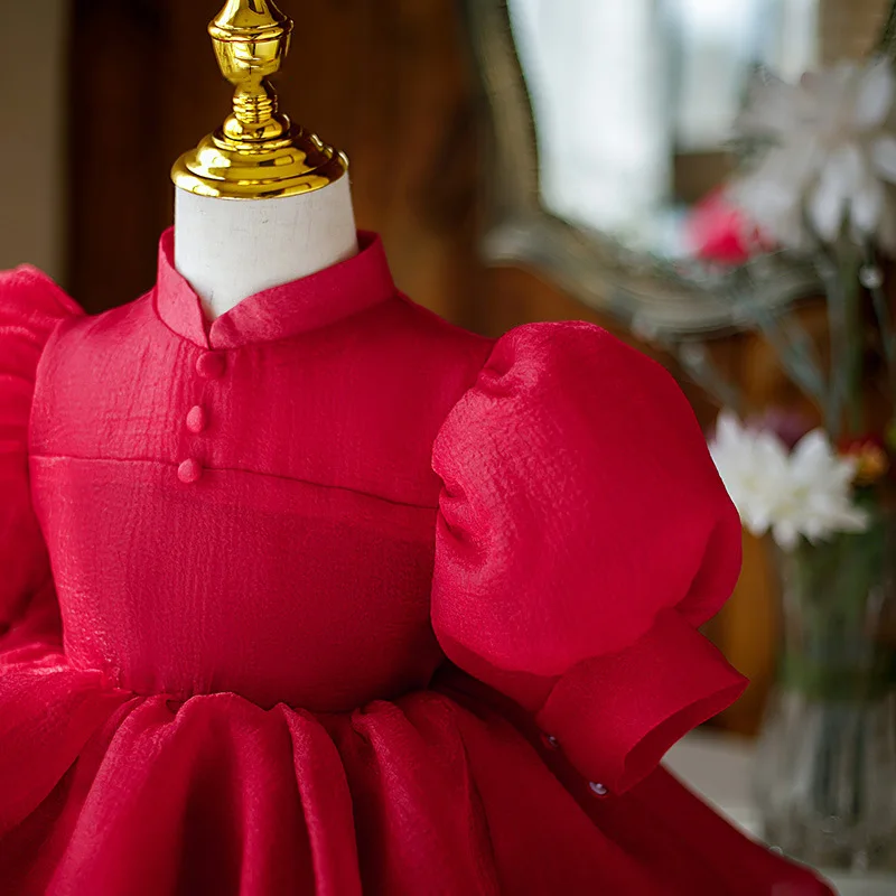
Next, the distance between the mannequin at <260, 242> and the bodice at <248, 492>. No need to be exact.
14 centimetres

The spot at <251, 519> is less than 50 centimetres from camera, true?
No

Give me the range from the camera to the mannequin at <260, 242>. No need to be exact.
106 centimetres

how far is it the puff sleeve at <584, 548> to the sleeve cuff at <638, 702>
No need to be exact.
9 centimetres

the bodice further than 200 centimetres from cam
No

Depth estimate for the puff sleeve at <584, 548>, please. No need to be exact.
97 centimetres

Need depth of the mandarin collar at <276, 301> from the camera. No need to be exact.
105 centimetres

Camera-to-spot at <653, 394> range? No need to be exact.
101 centimetres

